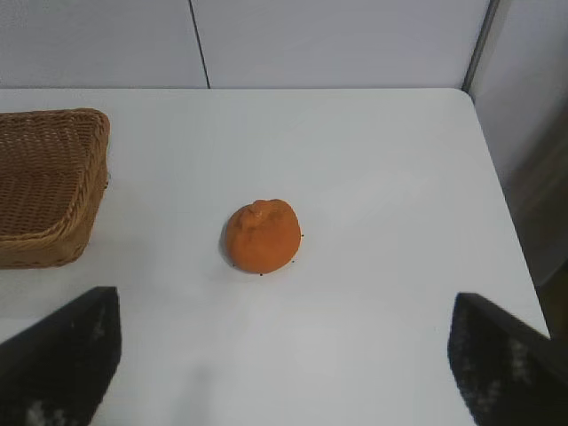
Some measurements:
<question>The surface at (x=248, y=245) or the surface at (x=46, y=140), which one's closer?</question>
<answer>the surface at (x=248, y=245)</answer>
<question>Out of the surface at (x=137, y=394) and the surface at (x=168, y=193), which one is the farther away?</question>
<answer>the surface at (x=168, y=193)</answer>
<question>What distance separates the surface at (x=484, y=242) from the camera?</question>
<answer>51.4 centimetres</answer>
